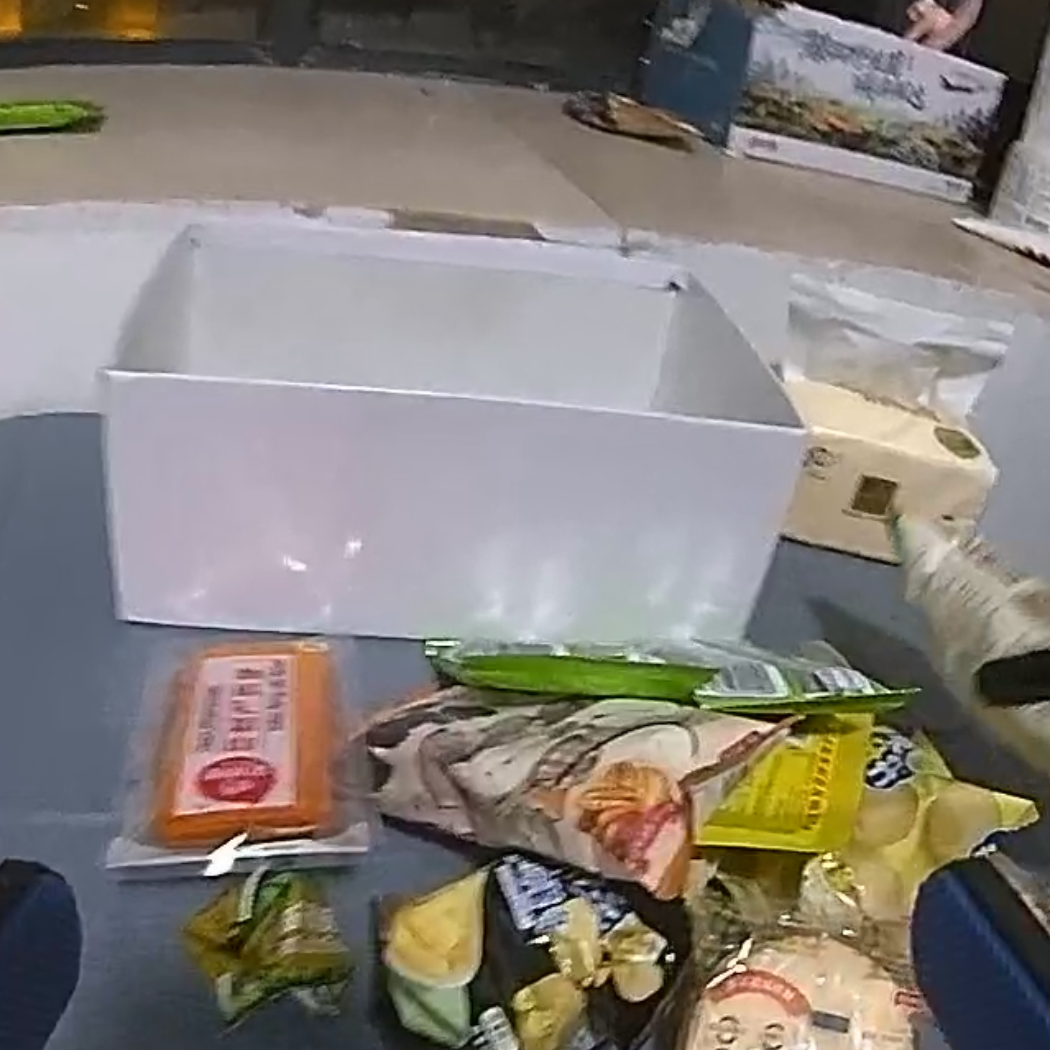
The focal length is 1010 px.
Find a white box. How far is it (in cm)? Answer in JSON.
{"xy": [380, 434], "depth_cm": 37.0}
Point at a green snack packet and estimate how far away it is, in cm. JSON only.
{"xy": [682, 671], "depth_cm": 32.3}
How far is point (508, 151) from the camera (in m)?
0.70
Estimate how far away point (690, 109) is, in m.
0.90
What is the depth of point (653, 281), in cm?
55.2
